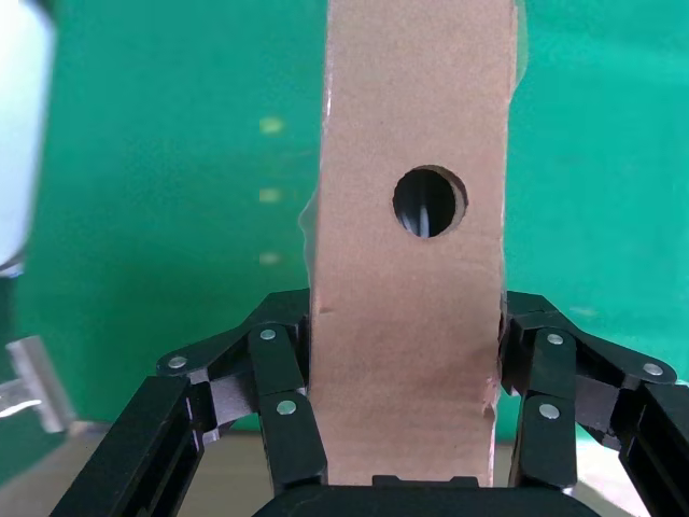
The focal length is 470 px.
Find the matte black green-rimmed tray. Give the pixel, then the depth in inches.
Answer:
not in view
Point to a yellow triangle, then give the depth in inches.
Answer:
not in view
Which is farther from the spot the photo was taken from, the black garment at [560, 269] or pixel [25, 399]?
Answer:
not in this picture
